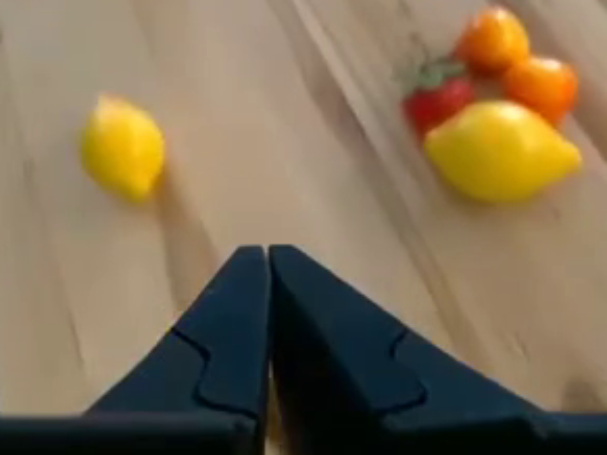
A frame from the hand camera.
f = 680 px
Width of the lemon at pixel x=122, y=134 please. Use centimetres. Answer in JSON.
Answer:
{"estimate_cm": 4.3}
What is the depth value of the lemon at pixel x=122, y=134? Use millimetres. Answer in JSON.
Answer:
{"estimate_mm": 341}
